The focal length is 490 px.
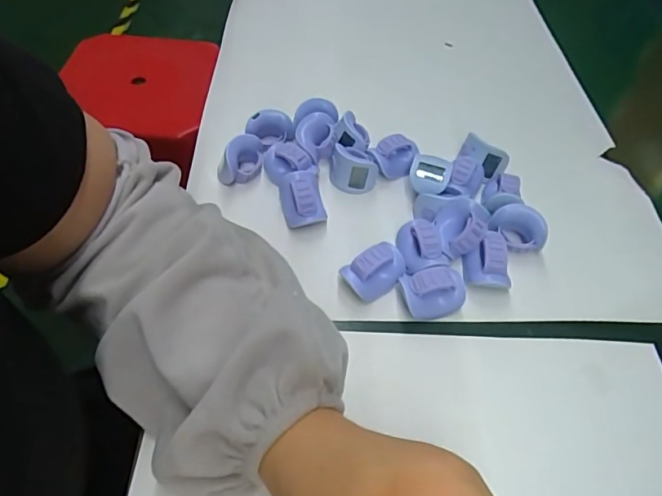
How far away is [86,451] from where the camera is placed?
0.289 metres

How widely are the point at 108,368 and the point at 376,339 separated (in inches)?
6.10

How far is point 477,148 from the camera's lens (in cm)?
38.6

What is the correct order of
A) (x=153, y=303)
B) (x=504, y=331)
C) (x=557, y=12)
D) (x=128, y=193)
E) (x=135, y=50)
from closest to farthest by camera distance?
(x=153, y=303)
(x=128, y=193)
(x=504, y=331)
(x=135, y=50)
(x=557, y=12)

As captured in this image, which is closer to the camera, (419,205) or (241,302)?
(241,302)

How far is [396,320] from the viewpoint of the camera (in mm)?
321

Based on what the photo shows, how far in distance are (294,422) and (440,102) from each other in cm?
94.9

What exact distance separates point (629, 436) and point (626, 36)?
121.3 cm

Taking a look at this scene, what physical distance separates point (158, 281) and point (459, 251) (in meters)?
0.195

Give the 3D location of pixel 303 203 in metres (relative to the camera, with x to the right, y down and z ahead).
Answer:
(-0.019, -0.032, 0.344)

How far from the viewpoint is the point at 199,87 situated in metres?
0.890

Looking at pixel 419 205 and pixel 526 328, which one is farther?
pixel 419 205

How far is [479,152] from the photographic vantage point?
385mm

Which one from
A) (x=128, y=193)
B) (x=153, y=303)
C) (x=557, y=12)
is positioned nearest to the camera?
(x=153, y=303)

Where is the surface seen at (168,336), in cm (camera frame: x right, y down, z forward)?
(-7.8, 4.2, 23.9)

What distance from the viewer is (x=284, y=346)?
224mm

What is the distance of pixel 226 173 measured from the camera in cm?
37.7

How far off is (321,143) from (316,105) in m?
0.044

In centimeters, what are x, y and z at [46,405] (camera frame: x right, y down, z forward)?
(-15.7, 8.6, 27.9)

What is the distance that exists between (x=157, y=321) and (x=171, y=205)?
0.230ft

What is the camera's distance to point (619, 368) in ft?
1.000

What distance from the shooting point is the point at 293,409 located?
21.9 centimetres

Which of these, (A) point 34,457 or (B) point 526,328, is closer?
(A) point 34,457
